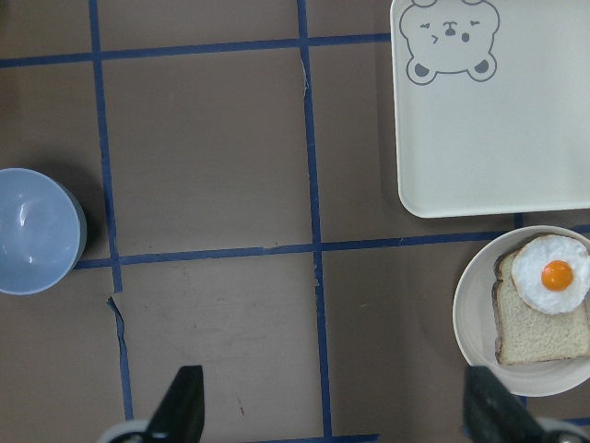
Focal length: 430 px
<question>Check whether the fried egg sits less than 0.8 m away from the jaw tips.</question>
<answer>yep</answer>
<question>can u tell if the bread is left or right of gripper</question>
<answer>right</answer>
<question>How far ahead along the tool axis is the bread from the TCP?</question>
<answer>0.324 m</answer>
